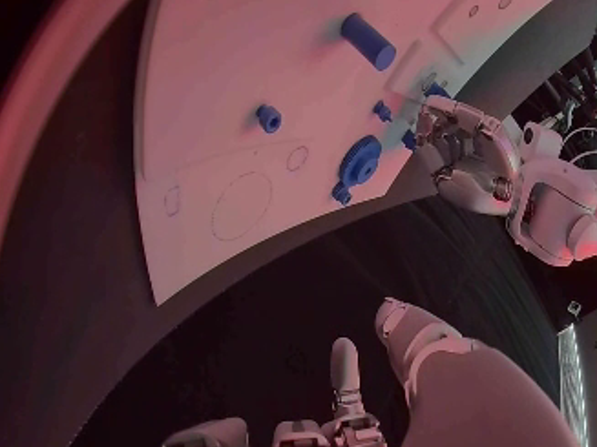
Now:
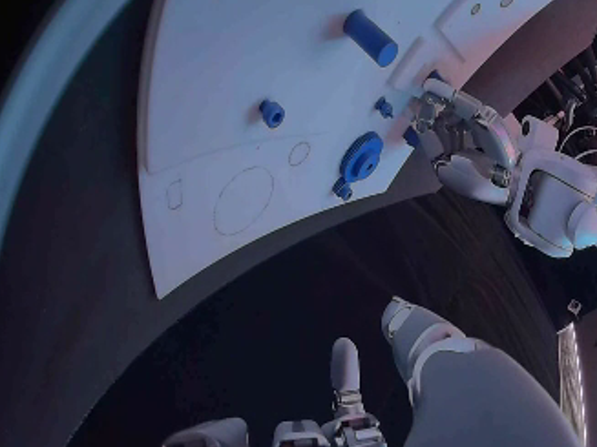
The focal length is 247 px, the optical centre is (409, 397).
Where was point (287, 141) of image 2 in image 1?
[285, 146]
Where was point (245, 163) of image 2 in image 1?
[243, 168]
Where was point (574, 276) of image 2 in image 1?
[574, 279]
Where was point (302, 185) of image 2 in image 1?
[300, 189]
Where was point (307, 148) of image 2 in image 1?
[305, 153]
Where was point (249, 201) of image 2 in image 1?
[247, 206]
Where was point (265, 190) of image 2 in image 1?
[264, 195]
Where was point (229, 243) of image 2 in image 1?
[228, 248]
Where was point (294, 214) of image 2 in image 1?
[293, 218]
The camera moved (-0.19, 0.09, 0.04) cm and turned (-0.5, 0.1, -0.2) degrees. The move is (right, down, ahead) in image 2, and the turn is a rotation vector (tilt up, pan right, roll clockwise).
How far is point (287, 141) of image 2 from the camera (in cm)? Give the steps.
Match in image 1: (285, 146)
Lens distortion: too large to triangulate
Estimated depth ≈ 15.1 cm
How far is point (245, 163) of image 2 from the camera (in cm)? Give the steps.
Match in image 1: (243, 168)
Lens distortion: too large to triangulate
Estimated depth ≈ 13.4 cm
